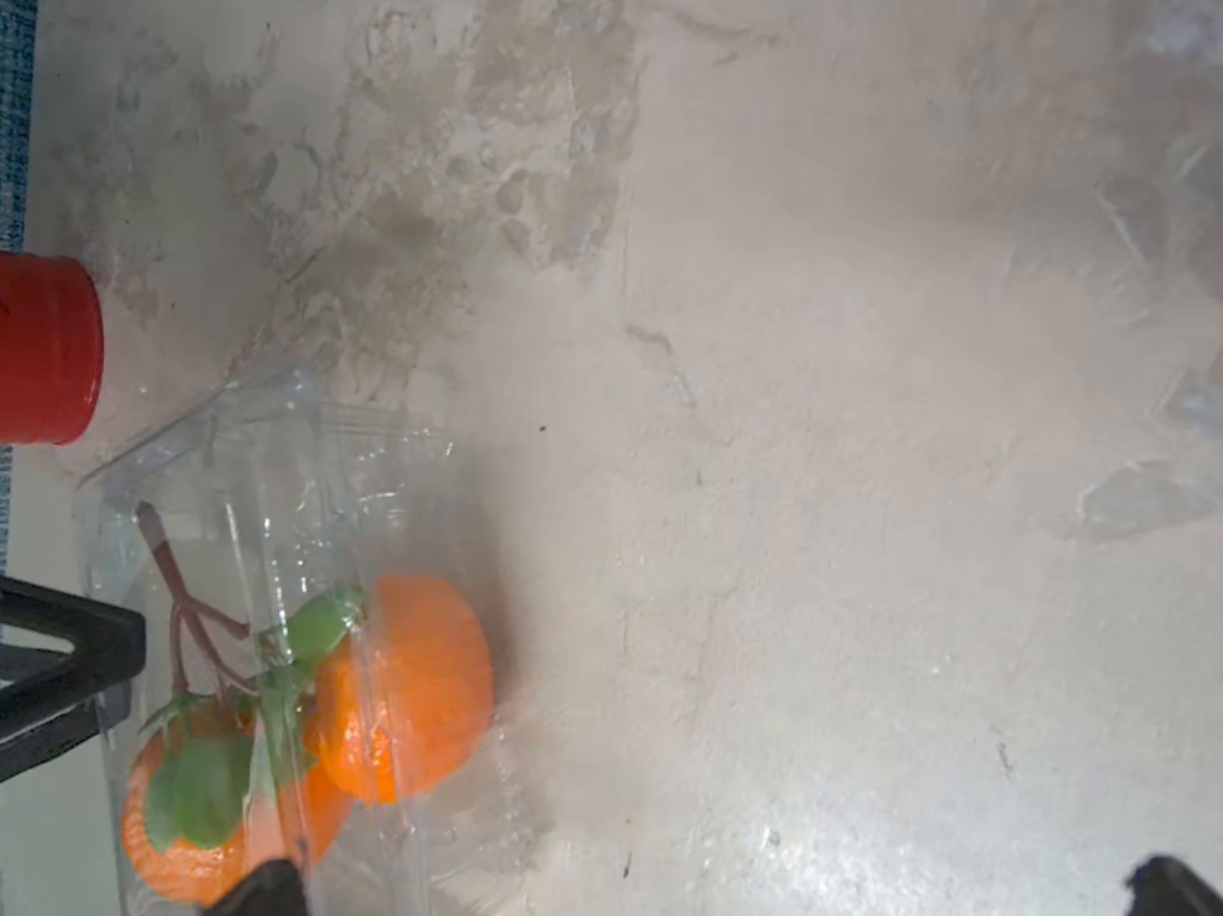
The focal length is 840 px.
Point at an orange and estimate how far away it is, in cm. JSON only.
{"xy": [426, 643], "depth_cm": 25.1}
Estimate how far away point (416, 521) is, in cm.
29.8
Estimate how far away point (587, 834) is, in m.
0.258
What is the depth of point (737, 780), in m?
0.229
